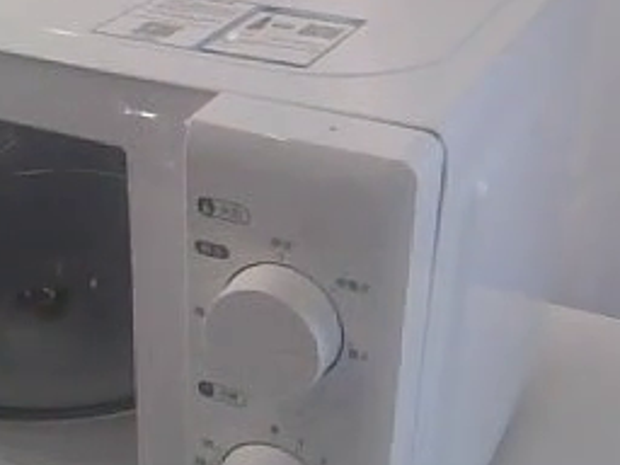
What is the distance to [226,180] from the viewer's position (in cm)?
38.0

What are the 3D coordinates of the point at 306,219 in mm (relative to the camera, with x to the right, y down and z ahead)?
(-1, -4, 374)

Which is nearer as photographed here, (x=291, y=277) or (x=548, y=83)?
(x=291, y=277)

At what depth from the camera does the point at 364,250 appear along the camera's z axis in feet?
1.22

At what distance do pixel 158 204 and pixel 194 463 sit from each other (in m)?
0.10

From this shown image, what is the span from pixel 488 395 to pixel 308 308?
19.6cm

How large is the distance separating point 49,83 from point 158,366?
0.11 m

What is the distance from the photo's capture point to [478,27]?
46.8 centimetres

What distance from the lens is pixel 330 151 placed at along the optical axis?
365mm

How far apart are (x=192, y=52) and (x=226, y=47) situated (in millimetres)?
14

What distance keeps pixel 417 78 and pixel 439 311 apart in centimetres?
8.1

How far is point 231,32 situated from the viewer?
0.45 metres

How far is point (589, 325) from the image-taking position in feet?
2.58

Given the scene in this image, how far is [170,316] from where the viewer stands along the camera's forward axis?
413 millimetres

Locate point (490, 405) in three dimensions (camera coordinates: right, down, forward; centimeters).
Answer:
(8.5, 8.2, 56.5)

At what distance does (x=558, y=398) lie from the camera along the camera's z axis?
0.71 metres

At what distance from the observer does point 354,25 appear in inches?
18.41

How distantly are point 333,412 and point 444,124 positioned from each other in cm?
10.3

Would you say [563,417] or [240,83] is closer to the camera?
[240,83]

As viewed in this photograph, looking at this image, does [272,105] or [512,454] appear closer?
[272,105]

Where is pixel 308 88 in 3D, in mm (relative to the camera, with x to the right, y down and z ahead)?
(-1, -49, 404)
